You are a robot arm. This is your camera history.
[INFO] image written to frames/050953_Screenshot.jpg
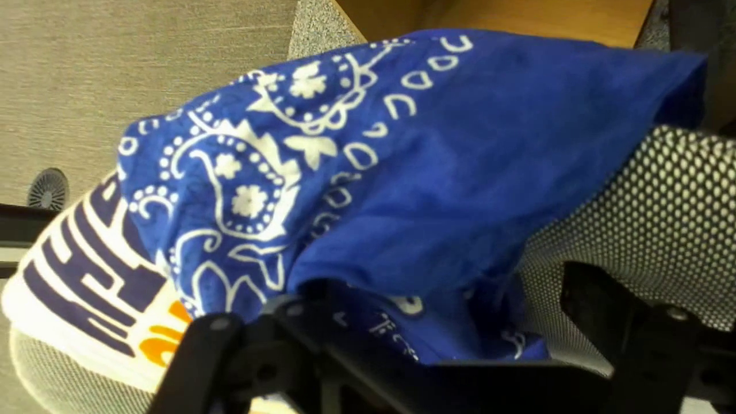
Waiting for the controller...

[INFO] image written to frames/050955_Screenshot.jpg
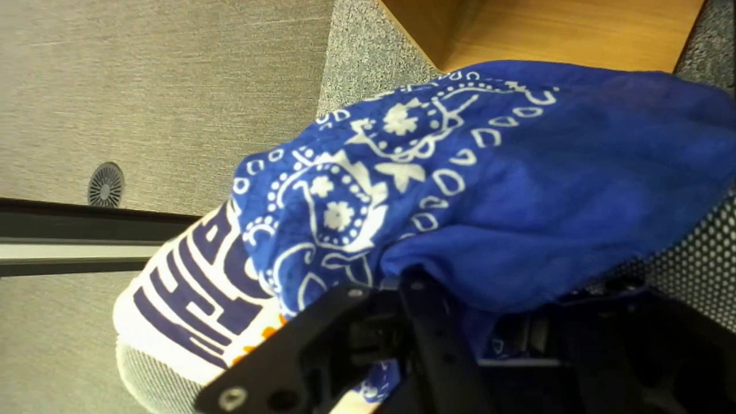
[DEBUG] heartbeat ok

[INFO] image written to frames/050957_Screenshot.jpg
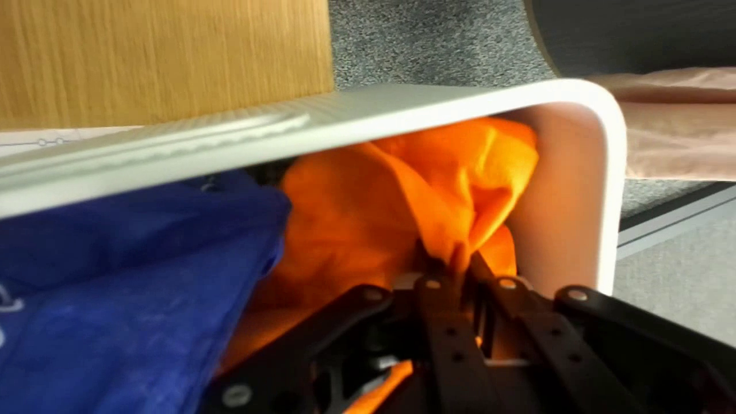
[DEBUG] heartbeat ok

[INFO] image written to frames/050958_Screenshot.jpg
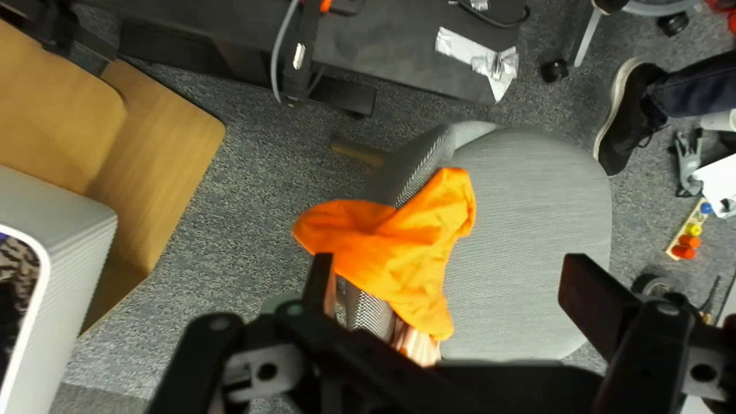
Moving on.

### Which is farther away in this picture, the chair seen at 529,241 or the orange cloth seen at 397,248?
chair

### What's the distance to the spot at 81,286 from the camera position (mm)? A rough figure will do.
405

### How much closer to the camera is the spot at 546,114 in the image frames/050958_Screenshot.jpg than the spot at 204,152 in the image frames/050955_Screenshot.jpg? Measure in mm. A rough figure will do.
257

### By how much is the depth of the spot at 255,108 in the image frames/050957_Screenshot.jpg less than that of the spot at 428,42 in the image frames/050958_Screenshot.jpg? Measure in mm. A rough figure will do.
162

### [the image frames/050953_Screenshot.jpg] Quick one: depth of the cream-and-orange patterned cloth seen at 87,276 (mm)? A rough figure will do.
171

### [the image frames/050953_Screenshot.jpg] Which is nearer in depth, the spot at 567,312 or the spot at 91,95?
spot at 567,312

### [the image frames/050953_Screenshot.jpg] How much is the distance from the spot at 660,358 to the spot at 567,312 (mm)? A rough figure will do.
69

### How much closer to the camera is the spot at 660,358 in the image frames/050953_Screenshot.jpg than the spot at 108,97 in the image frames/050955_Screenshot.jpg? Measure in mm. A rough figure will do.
1613

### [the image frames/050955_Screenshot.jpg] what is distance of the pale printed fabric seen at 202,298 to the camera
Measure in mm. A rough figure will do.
190

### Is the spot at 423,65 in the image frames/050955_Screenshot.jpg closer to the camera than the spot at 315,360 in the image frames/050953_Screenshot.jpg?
no

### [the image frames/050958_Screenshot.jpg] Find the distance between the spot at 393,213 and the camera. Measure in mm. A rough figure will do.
368

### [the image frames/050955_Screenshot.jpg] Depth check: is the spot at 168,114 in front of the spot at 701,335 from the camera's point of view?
no

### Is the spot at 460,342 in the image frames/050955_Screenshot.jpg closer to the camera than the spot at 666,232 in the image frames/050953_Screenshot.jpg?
yes

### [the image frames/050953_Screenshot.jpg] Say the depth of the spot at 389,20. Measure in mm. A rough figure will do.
951

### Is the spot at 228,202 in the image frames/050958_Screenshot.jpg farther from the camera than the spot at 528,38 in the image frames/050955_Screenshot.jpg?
yes

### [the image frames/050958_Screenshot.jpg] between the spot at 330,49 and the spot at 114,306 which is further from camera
spot at 114,306

